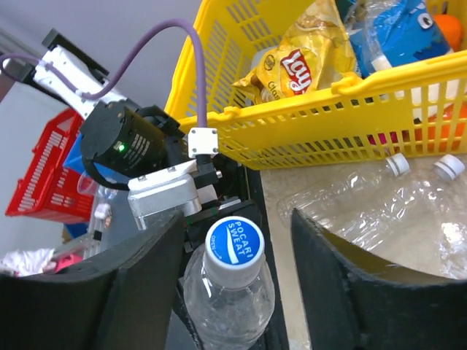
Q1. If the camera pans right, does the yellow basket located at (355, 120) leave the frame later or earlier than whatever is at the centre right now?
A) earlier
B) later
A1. B

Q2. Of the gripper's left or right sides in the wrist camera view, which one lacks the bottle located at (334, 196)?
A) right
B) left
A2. B

